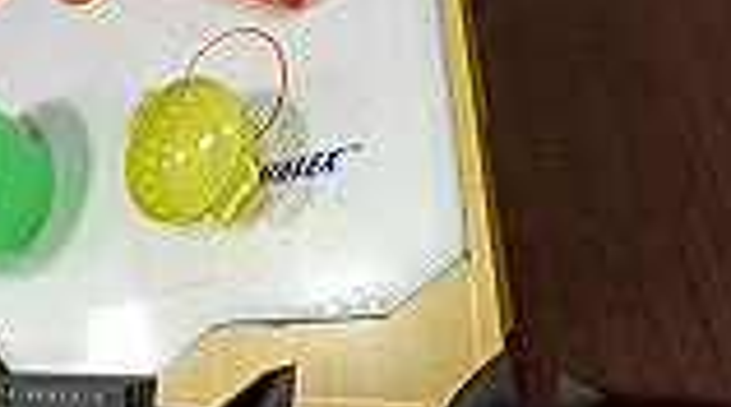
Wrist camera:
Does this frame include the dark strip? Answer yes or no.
Yes.
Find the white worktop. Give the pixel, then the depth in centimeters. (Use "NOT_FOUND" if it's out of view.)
(358, 90), 32.6 cm
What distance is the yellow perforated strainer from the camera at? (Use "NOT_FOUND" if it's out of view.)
Approximately 36.7 cm.
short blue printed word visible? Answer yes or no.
Yes.
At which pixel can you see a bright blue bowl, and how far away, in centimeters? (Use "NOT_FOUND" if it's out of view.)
NOT_FOUND
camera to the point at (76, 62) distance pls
Approximately 50.2 cm.
